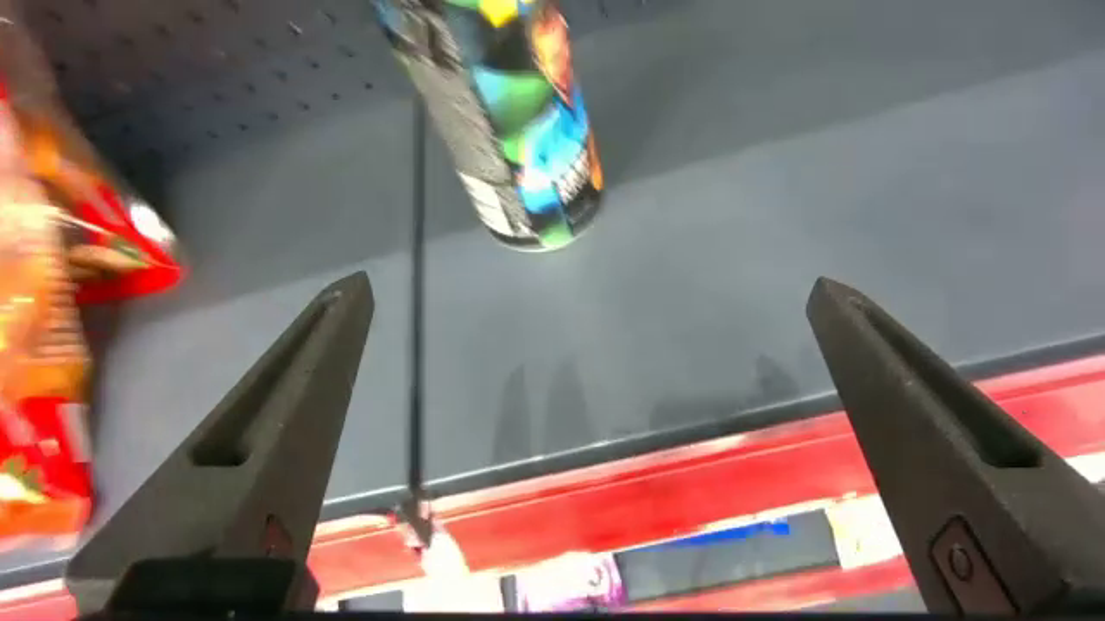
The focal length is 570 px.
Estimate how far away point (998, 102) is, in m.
0.260
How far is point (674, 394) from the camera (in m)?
0.219
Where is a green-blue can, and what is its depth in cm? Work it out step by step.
Position in the image: (510, 119)
Opposite edges: (441, 137), (574, 67)
Apparent size = sqrt((574 - 441)^2 + (137 - 67)^2) = 150 px
Real size: about 6.2 cm
Depth = focal length * real size / apparent size = 570 * 6.2 / 150 = 23.6 cm
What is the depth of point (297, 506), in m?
0.086
